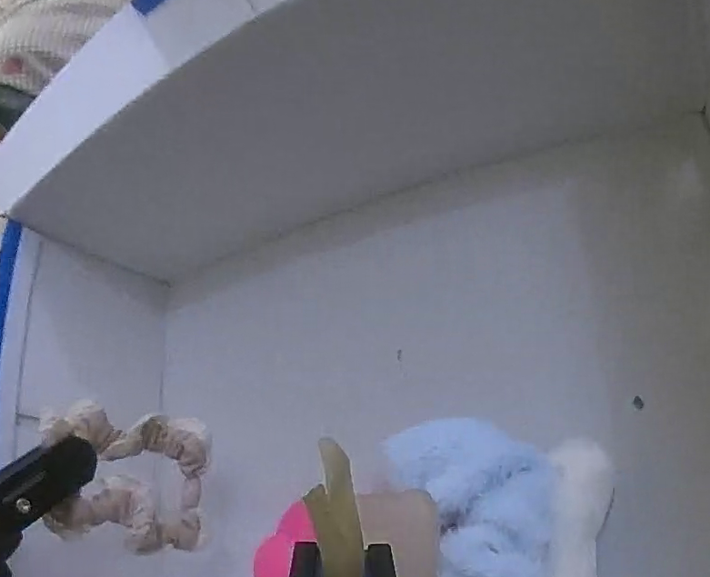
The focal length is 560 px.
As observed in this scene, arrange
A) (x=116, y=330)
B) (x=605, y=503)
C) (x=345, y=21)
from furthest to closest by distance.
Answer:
1. (x=116, y=330)
2. (x=345, y=21)
3. (x=605, y=503)

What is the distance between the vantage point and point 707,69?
0.584 feet

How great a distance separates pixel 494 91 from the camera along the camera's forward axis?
0.698 feet

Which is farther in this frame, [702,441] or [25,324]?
[25,324]

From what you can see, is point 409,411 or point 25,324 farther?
point 25,324

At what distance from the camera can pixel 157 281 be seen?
0.35m

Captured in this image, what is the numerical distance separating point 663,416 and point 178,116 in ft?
0.73

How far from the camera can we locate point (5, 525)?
125 mm

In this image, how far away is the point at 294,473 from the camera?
0.814 ft

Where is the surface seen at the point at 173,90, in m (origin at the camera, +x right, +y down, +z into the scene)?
(-0.071, -0.083, 0.208)

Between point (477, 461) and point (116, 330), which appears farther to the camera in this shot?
point (116, 330)

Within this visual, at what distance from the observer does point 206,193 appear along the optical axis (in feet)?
0.89

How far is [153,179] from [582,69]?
0.641ft

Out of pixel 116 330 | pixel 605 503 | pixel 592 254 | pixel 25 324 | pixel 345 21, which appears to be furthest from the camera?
pixel 116 330

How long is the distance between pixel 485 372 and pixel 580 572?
0.311ft

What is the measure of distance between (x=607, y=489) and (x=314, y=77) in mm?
178

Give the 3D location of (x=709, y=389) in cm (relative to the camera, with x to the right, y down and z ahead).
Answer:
(12.7, 2.9, 16.9)

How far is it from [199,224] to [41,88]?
36.3cm

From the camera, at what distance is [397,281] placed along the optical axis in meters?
0.26

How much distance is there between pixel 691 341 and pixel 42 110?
0.37m

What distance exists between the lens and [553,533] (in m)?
0.14

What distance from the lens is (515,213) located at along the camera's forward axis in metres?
0.24

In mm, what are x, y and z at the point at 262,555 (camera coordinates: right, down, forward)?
(-37, 103, 198)
